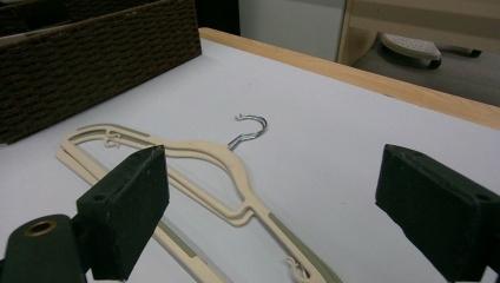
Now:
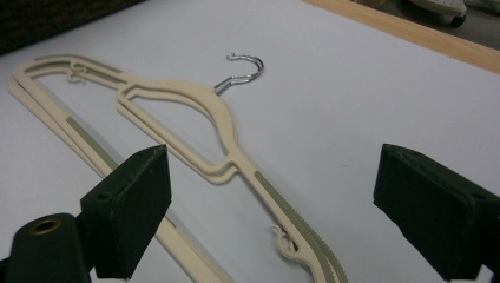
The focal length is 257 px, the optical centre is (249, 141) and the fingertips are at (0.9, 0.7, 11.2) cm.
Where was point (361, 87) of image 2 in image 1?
[350, 137]
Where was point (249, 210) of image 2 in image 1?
[266, 246]
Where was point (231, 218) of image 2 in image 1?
[252, 254]
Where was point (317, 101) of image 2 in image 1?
[315, 151]
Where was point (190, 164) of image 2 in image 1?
[213, 210]
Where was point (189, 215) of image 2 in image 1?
[216, 253]
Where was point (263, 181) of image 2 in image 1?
[276, 220]
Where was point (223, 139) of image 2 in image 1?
[239, 188]
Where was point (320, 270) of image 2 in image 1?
out of view
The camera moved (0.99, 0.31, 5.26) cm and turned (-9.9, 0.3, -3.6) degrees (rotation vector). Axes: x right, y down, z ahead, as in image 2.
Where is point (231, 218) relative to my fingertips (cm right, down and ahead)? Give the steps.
Same point in image 1: (252, 254)
Lens distortion: small
With the camera's turn undone = (252, 254) rotated by (9.9, -0.3, 3.6) degrees = (245, 204)
Disparity in x = 245 - 231 = 14 px
Pixels from centre = 245 - 249 = -4 px
Depth = (focal length * move right - pixels from centre * move ahead) / disparity = (257 * 0.99 - (-4) * 5.26) / 14 = (254.43 - (-21.04)) / 14 = 275.47 / 14 = 19.7 cm
Right of the camera = (x - centre x) * depth / focal length = (231 - 249) * 19.7 / 257 = -1.4 cm
Down from the camera = (y - centre y) * depth / focal length = (218 - 141) * 19.7 / 257 = 5.9 cm
From the fingertips = (right, down, depth) - fingertips = (-1.4, 5.9, 19.7) - (0.9, 0.7, 11.2) = (-2.3, 5.2, 8.5) cm
Between the fingers? no
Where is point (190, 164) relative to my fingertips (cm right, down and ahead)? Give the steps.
Same point in image 1: (213, 210)
Lens distortion: small
With the camera's turn undone = (213, 210) rotated by (9.9, -0.3, 3.6) degrees = (210, 162)
Disparity in x = 210 - 190 = 20 px
Pixels from centre = 210 - 249 = -39 px
Depth = (focal length * move right - pixels from centre * move ahead) / disparity = (257 * 0.99 - (-39) * 5.26) / 20 = (254.43 - (-205.14)) / 20 = 459.57 / 20 = 23.0 cm
Right of the camera = (x - centre x) * depth / focal length = (190 - 249) * 23.0 / 257 = -5.3 cm
Down from the camera = (y - centre y) * depth / focal length = (164 - 141) * 23.0 / 257 = 2.1 cm
From the fingertips = (right, down, depth) - fingertips = (-5.3, 2.1, 23.0) - (0.9, 0.7, 11.2) = (-6.2, 1.4, 11.8) cm
Between the fingers? no
